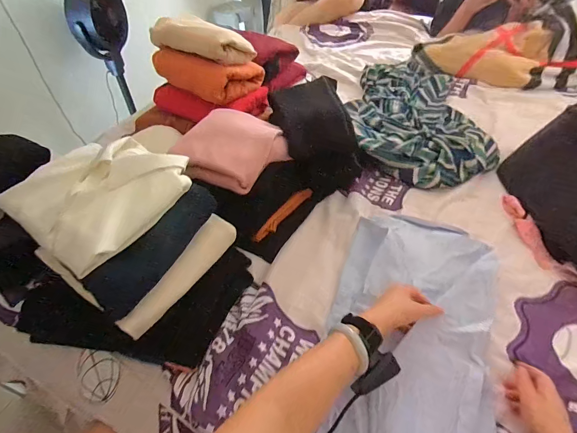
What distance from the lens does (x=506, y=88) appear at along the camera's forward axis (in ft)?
3.59

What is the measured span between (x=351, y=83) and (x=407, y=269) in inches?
29.19

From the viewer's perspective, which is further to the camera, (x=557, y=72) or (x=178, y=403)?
(x=557, y=72)

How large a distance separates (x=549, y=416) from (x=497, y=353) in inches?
4.38

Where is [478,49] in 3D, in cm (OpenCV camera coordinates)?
(57.2, -50.6, 109.7)

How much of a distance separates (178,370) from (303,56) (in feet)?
3.85

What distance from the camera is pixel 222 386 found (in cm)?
51.7

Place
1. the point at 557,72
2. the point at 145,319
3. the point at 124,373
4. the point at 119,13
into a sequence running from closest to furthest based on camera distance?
the point at 145,319, the point at 124,373, the point at 557,72, the point at 119,13

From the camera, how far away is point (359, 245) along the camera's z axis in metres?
0.66

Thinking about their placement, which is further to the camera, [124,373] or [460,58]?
[460,58]

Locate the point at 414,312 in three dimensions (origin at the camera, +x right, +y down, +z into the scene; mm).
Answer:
(191, 147, 545)

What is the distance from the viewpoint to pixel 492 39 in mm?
1084

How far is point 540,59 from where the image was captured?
3.454 feet

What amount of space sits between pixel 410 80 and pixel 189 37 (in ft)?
2.29

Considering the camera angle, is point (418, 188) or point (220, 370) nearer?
point (220, 370)

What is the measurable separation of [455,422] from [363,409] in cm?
11.8

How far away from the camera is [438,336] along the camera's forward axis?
55.1 cm

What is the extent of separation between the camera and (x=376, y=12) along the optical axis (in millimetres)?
1489

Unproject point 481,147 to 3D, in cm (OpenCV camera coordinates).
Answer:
(44.8, -16.0, 84.4)

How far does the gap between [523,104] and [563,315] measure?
688mm

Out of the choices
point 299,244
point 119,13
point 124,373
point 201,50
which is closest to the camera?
point 124,373

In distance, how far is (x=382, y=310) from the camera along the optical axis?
20.53 inches

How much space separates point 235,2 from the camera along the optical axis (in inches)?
84.32
